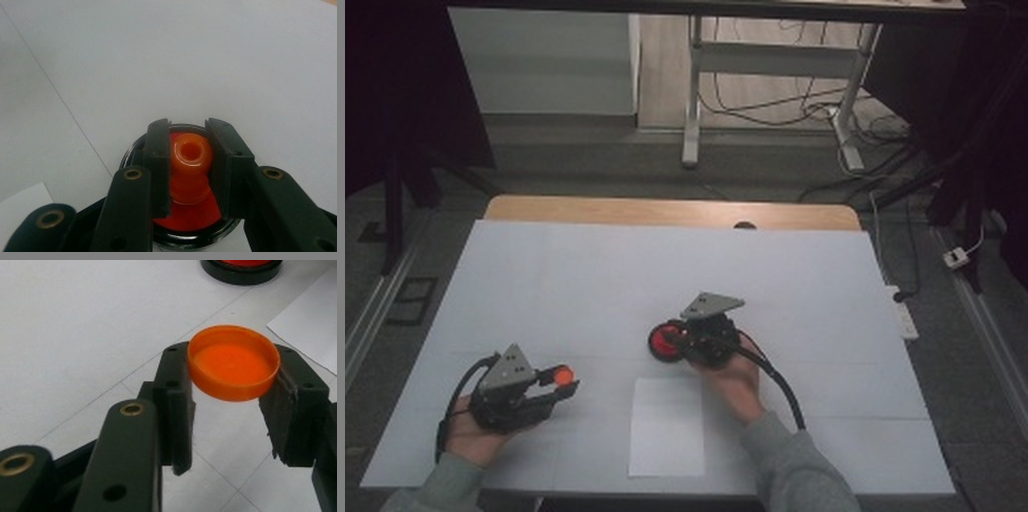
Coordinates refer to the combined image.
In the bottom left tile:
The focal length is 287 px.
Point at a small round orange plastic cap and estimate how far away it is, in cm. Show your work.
Pixel: (233, 360)
Edge pixels: (189, 363), (280, 363)
Size in pixels = 280 - 189 = 91 px
Real size: about 3.2 cm
Distance from the camera = focal length * real size / size in pixels = 287 * 3.2 / 91 = 10.1 cm
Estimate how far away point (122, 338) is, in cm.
18.9
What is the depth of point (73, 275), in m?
0.223
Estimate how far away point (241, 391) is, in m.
0.094
